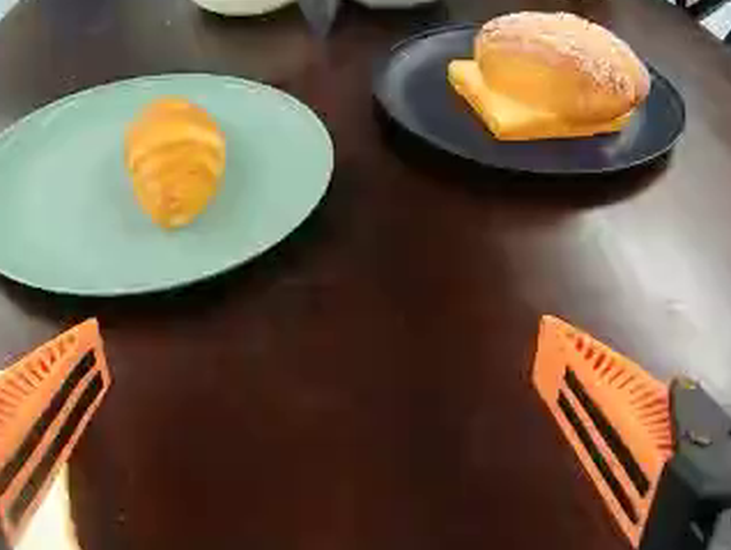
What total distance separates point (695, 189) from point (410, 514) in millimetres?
313

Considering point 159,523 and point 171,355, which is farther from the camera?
point 171,355

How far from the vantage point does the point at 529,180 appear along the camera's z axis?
1.316 ft

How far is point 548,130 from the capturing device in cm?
43.0

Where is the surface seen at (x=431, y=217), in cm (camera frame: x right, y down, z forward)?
(4.3, -3.7, 36.8)

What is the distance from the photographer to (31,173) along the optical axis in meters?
0.364

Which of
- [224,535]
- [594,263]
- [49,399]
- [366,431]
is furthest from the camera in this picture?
[594,263]

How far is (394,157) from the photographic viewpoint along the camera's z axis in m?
0.413

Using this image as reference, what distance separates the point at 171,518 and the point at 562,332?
171 millimetres

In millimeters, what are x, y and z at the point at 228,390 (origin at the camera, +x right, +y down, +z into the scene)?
(-67, 58, 269)

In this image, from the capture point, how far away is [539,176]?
38.7 centimetres

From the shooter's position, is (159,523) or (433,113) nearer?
(159,523)

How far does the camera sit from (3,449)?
12.1 cm

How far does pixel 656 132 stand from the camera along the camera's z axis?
432mm

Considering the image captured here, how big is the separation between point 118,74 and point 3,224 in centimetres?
22.6

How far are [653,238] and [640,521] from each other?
27.1 cm

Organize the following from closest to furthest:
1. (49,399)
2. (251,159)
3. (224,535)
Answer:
(49,399) → (224,535) → (251,159)

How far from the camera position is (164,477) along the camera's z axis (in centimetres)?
23.8

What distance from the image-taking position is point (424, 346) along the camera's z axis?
295 millimetres

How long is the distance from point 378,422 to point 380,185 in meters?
0.184

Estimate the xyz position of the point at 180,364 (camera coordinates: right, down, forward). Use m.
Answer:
(-0.095, 0.047, 0.277)

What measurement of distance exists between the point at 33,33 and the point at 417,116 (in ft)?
1.398

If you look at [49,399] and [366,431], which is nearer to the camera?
[49,399]
